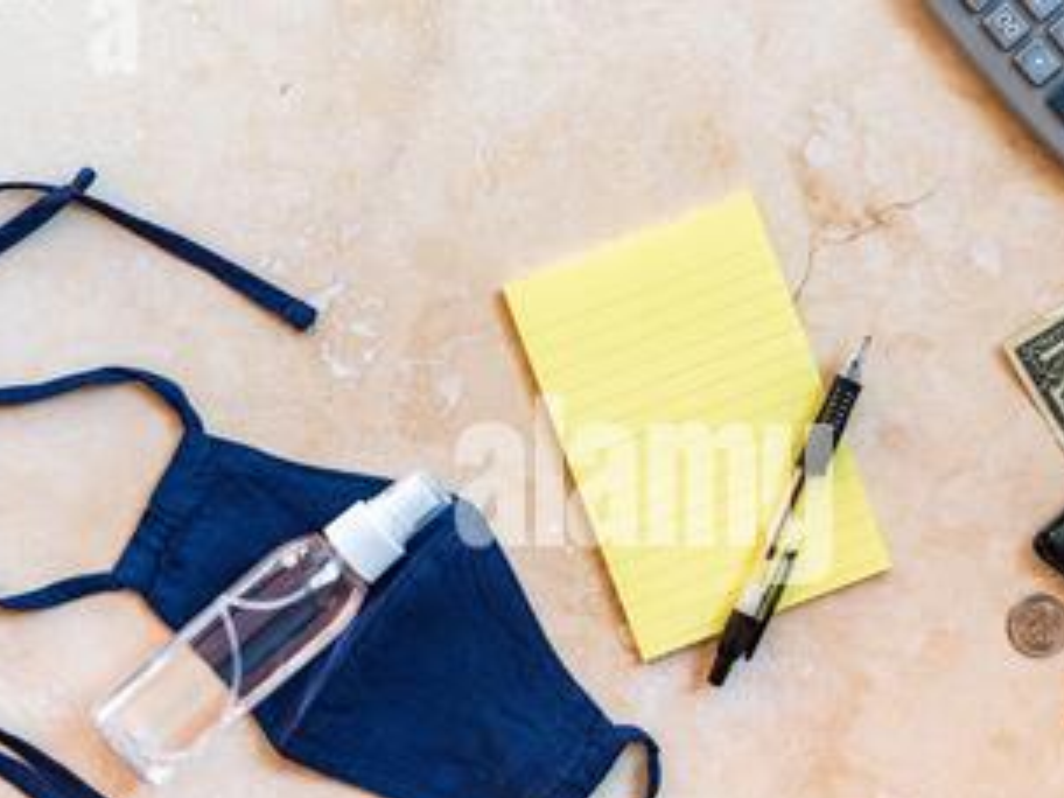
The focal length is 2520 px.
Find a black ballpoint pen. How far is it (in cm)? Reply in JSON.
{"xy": [785, 526], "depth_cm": 96.4}
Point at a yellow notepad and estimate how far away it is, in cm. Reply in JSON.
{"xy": [691, 418], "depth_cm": 96.9}
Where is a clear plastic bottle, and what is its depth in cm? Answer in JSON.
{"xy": [260, 631], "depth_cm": 96.7}
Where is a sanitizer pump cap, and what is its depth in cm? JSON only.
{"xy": [386, 526], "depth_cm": 94.0}
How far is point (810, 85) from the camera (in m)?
0.965
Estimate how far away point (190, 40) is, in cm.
96.4
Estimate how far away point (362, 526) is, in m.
0.937
